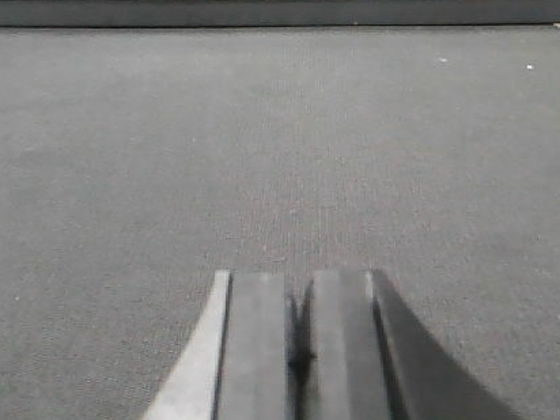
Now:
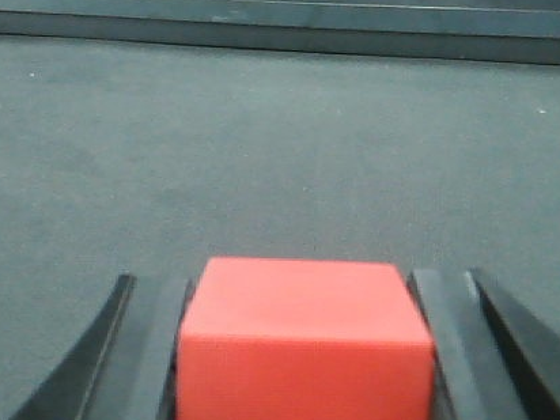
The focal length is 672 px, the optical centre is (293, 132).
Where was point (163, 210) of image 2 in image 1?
[19, 170]
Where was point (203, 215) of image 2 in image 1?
[70, 172]
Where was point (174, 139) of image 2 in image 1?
[36, 106]
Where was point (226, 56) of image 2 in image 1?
[99, 34]
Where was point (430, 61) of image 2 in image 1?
[323, 28]
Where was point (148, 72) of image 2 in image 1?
[6, 51]
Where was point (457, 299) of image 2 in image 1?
on the gripper
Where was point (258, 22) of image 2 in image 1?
out of view
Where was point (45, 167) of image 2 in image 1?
out of view
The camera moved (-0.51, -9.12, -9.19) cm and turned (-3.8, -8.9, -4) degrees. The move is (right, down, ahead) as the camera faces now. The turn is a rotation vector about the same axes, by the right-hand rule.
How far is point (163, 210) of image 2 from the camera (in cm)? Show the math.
In image 1: (19, 170)
Lens distortion: small
Corrected for the turn = (19, 170) rotated by (3.8, 8.9, 4) degrees = (134, 110)
Disparity in y = 110 − 210 = -100 px
Pixels from centre = 110 − 132 = -22 px
Depth = (focal length × move down − pixels from centre × move ahead) / disparity = (672 × (-9.12) − (-22) × (-9.19)) / (-100) = (-6128.64 − 202.18) / (-100) = -6330.82 / (-100) = 63.3 cm
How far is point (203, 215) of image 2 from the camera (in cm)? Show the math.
In image 1: (70, 172)
Lens distortion: small
Corrected for the turn = (70, 172) rotated by (3.8, 8.9, 4) degrees = (181, 115)
Disparity in y = 115 − 215 = -100 px
Pixels from centre = 115 − 132 = -17 px
Depth = (focal length × move down − pixels from centre × move ahead) / disparity = (672 × (-9.12) − (-17) × (-9.19)) / (-100) = (-6128.64 − 156.23) / (-100) = -6284.87 / (-100) = 62.8 cm
